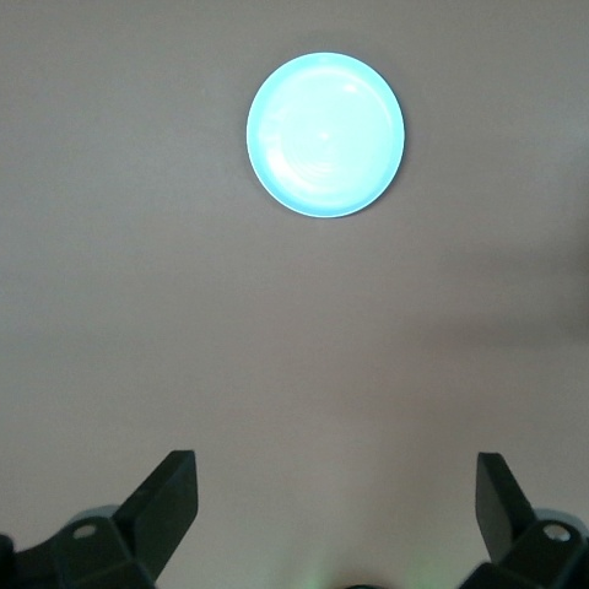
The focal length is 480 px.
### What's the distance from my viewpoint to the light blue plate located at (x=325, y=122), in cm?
I'd say 56.2 centimetres.

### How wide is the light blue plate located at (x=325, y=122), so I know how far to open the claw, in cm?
Probably around 18.5 centimetres.

